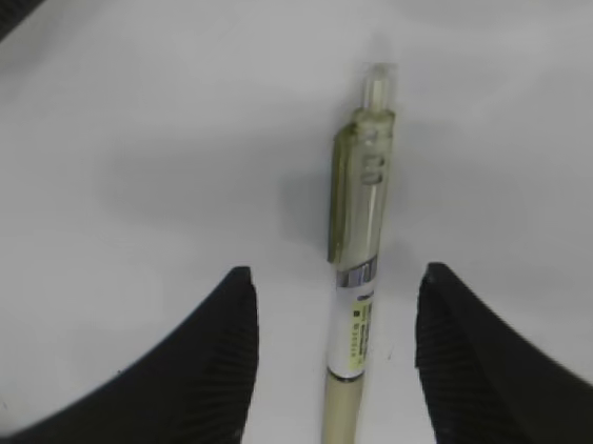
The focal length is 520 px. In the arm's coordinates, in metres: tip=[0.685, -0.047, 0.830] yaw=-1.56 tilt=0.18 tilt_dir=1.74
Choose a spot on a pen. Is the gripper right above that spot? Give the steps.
Pen: pixel (358, 256)
Going straight down, the gripper lands at: (348, 224)
Gap right in the image: about 0.004 m
Gap up in the image: about -0.010 m
Image right, in the arm's axes = (cos(yaw), sin(yaw)) = (cos(-1.56), sin(-1.56)) = (0.011, -1.000)
Image up, in the arm's axes = (-sin(yaw), cos(yaw)) = (1.000, 0.011)
Move = gap right * image right + gap up * image up = 0.004 * (0.011, -1.000) + (-0.010) * (1.000, 0.011) = (-0.010, -0.004) m
New position = tip + move = (0.685, -0.047) + (-0.010, -0.004) = (0.675, -0.051) m
Length of the move = sqrt((-0.010)^2 + (-0.004)^2) = 0.011 m
Lined up (within 0.02 m)? 0.011 < 0.02, so yes
